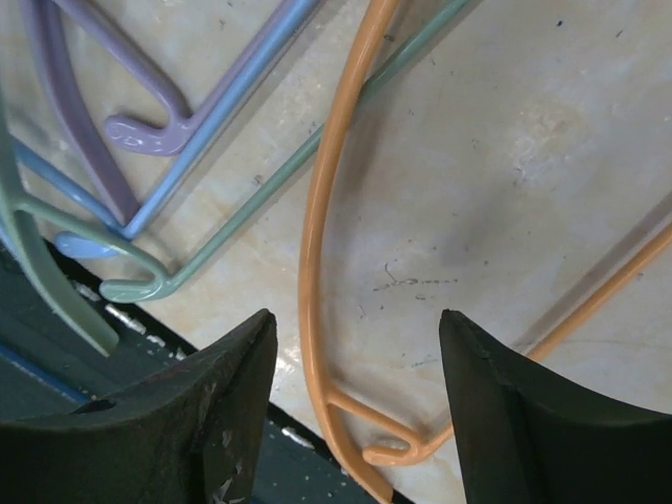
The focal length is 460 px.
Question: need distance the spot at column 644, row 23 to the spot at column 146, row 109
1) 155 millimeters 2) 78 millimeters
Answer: 1)

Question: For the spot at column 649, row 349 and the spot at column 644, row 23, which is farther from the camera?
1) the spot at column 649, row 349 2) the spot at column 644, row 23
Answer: 1)

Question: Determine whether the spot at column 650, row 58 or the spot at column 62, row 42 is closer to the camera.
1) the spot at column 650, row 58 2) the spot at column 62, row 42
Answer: 1)

